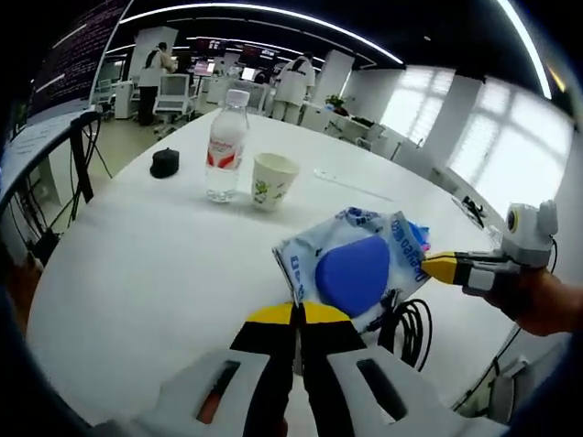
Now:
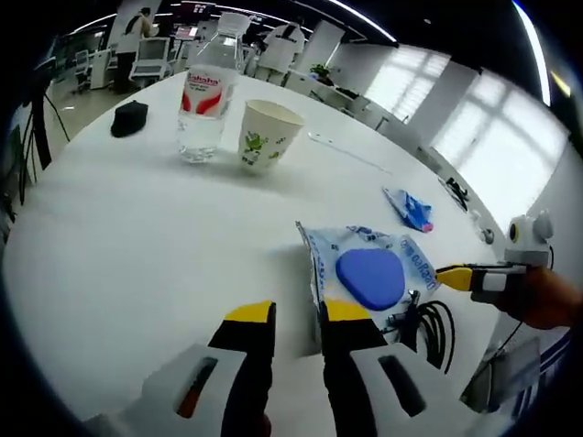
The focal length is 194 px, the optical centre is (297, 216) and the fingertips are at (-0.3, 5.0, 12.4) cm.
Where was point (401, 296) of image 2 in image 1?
[383, 292]
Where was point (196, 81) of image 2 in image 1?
[216, 144]
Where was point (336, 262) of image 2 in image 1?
[317, 266]
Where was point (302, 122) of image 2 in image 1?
[297, 170]
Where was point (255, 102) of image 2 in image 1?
[261, 156]
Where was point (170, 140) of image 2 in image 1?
[198, 182]
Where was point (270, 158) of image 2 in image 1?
[275, 198]
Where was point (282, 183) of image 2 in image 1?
[289, 217]
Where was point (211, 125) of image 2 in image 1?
[229, 176]
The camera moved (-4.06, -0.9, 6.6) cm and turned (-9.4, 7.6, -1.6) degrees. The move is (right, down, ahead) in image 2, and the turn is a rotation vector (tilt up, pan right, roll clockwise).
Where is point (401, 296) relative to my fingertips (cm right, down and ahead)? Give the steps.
Match in image 1: (383, 292)
Lens distortion: too large to triangulate
Depth ≈ 18.4 cm
Right of the camera ≈ 11.8 cm
Down from the camera ≈ 9.1 cm
From the fingertips = (right, down, depth) − fingertips = (11.8, 9.1, 18.4) − (-0.3, 5.0, 12.4) = (12.1, 4.1, 6.0) cm
Is that point where the fingertips would close? no
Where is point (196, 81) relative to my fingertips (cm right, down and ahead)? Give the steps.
Match in image 1: (216, 144)
Lens distortion: too large to triangulate
Depth ≈ 13.1 cm
Right of the camera ≈ -9.6 cm
Down from the camera ≈ -12.8 cm
From the fingertips = (right, down, depth) − fingertips = (-9.6, -12.8, 13.1) − (-0.3, 5.0, 12.4) = (-9.3, -17.8, 0.7) cm
Is that point where the fingertips would close? no
